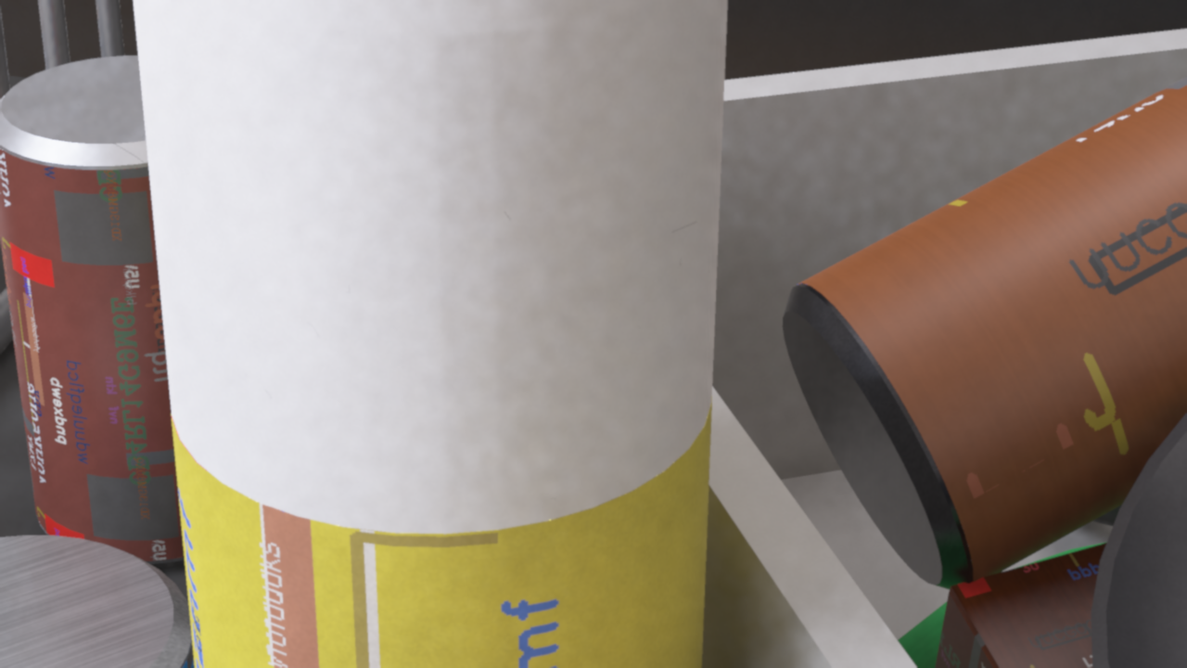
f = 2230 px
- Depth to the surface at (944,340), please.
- about 17.5 inches
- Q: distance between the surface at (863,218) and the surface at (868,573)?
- about 3.7 inches
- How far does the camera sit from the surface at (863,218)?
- about 23.4 inches
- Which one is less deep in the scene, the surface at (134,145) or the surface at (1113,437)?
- the surface at (1113,437)
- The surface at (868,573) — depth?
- about 23.1 inches
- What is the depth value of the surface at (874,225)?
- about 23.5 inches
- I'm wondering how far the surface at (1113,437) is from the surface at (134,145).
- about 9.4 inches
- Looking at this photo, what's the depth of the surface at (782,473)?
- about 24.7 inches
